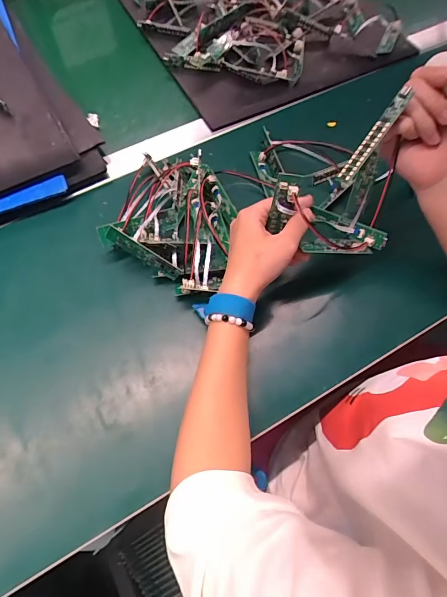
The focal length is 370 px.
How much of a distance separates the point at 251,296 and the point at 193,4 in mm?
555

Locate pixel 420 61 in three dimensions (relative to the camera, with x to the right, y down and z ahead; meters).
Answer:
(0.323, -0.389, 0.603)

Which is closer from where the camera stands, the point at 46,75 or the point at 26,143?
the point at 26,143

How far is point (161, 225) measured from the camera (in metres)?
0.395

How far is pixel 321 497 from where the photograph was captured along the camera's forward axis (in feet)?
1.366

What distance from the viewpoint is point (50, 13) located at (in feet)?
2.182

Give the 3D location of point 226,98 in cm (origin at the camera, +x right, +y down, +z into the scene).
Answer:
(0.5, -28.6, 52.6)

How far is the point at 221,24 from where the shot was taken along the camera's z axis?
1.825ft

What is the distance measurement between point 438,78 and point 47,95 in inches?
17.35

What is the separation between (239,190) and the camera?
457 mm

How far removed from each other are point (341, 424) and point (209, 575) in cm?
19.3

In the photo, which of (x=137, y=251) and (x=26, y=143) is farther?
(x=26, y=143)

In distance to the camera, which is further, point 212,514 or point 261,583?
point 212,514

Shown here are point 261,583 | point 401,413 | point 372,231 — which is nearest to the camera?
point 261,583

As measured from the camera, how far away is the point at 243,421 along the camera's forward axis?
307 millimetres

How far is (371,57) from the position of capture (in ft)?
1.907

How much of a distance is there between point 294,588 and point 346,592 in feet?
0.081

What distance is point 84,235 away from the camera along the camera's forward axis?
1.379 ft

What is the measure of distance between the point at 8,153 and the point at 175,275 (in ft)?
0.831

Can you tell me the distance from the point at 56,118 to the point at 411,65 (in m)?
0.546

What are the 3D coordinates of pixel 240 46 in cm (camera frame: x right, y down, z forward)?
(2.6, -38.0, 55.3)

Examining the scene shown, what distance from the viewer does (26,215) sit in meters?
0.427

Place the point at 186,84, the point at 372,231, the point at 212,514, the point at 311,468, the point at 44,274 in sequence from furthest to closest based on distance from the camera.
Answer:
the point at 186,84
the point at 311,468
the point at 44,274
the point at 372,231
the point at 212,514
